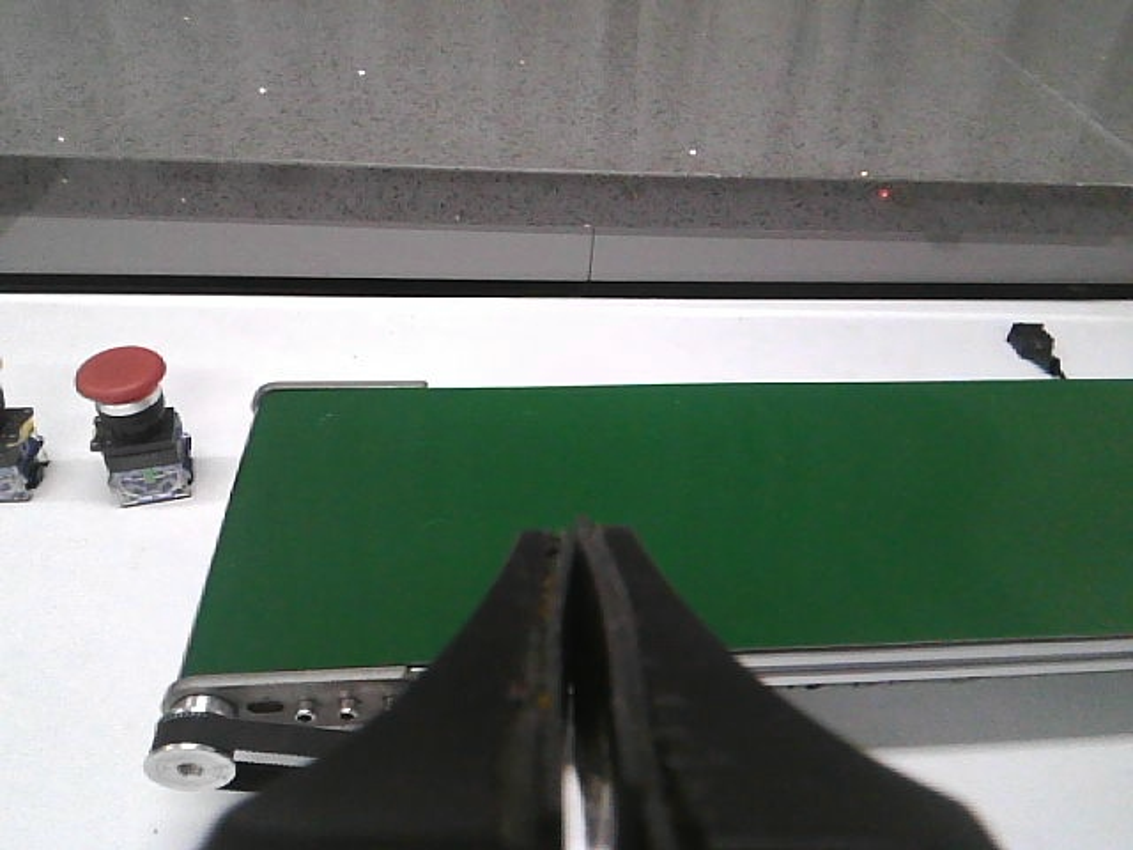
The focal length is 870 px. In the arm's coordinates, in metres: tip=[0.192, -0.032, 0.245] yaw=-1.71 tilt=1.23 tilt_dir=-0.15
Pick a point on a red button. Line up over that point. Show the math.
Red button: at (119, 376)
Spot straight below the gripper: below the image
Gap right in the image ≈ -0.194 m
Gap up in the image ≈ 0.246 m
Image right, in the arm's axes = (cos(yaw), sin(yaw)) = (cos(-1.71), sin(-1.71)) = (-0.139, -0.990)
Image up, in the arm's axes = (-sin(yaw), cos(yaw)) = (0.990, -0.139)
Move = gap right × image right + gap up × image up = -0.194 × (-0.139, -0.990) + 0.246 × (0.990, -0.139) = (0.271, 0.158) m
Goal = tip + move = (0.192, -0.032) + (0.271, 0.158) = (0.463, 0.126) m
Distance to move = √(0.271² + 0.158²) = 0.314 m
Already lined up (within 0.02 m)? 0.314 ≥ 0.02, so no
